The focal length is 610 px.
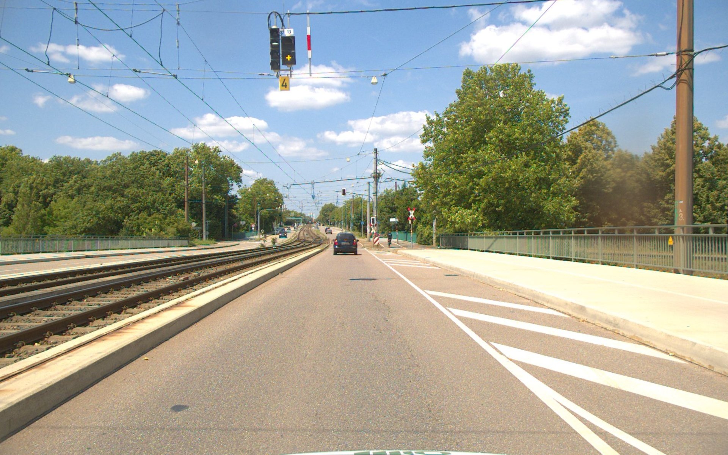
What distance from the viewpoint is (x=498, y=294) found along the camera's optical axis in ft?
47.5

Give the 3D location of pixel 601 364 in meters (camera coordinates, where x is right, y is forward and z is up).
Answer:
(2.65, 7.03, -1.53)

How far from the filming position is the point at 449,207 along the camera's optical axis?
4804 centimetres

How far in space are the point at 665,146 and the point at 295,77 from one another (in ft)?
150

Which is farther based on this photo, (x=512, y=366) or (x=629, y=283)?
(x=629, y=283)

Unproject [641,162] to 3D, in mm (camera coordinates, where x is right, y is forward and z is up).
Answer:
(24482, 55226, 5286)

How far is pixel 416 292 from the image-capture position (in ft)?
48.8

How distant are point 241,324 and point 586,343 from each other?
16.9ft

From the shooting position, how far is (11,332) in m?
8.31

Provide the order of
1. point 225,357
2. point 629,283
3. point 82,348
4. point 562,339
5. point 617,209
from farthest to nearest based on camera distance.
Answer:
point 617,209 → point 629,283 → point 562,339 → point 225,357 → point 82,348

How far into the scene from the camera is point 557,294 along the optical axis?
1220 cm

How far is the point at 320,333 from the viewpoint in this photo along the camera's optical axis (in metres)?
8.96

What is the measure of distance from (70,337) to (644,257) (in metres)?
15.8

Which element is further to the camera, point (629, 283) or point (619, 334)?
point (629, 283)

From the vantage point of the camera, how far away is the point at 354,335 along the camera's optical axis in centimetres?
876

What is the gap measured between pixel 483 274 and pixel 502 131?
33203 mm

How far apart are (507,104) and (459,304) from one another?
39.5 meters

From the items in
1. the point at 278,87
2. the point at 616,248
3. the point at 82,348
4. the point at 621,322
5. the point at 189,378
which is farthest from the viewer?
the point at 616,248

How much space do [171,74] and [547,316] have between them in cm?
1220

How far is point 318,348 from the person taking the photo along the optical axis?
25.6 ft

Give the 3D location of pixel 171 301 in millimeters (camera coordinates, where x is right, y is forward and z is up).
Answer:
(-3654, 11244, -1360)

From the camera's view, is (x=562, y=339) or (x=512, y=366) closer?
(x=512, y=366)

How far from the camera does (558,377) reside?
639 centimetres
